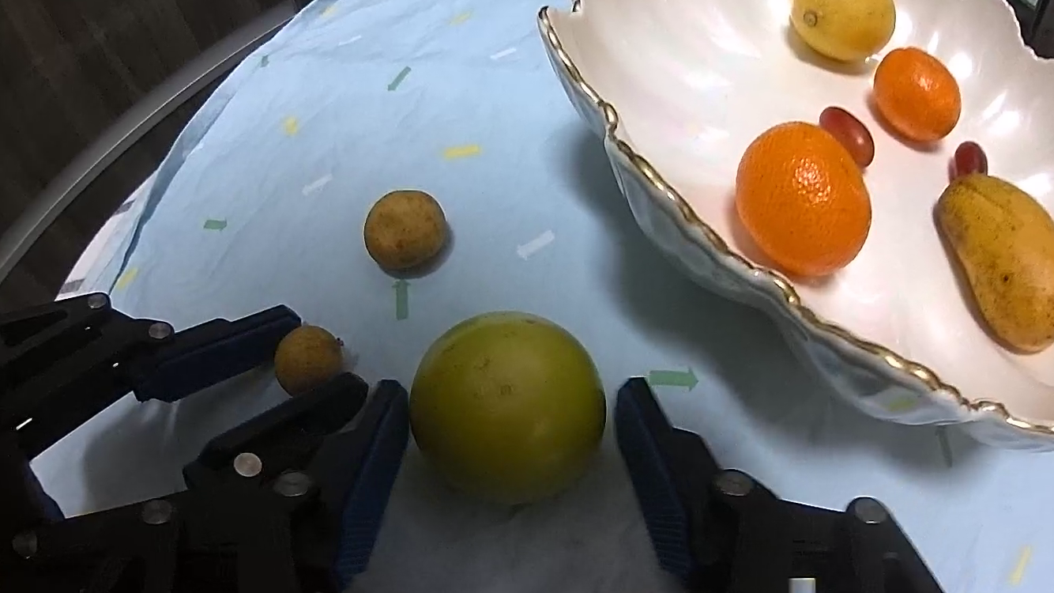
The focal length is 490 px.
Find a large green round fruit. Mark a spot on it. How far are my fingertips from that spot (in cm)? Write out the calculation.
Where the fingertips would meet: at (515, 398), depth ~ 12.9 cm
Large green round fruit: at (506, 393), depth ~ 9.5 cm
Ahead = object depth - fingertip depth = 9.5 - 12.9 = -3.4 cm
Right of the fingertips ~ -0.2 cm
Down from the fingertips ~ -1.1 cm
Distance = sqrt(ahead**2 + right**2 + down**2) = sqrt((-3.4)**2 + (-0.2)**2 + (-1.1)**2) = 3.6 cm
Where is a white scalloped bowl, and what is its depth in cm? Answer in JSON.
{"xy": [677, 54], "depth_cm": 18.8}
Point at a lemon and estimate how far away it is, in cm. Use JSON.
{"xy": [844, 7], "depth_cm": 16.0}
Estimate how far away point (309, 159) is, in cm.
19.7
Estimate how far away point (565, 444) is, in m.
0.097
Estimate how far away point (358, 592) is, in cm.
10.6
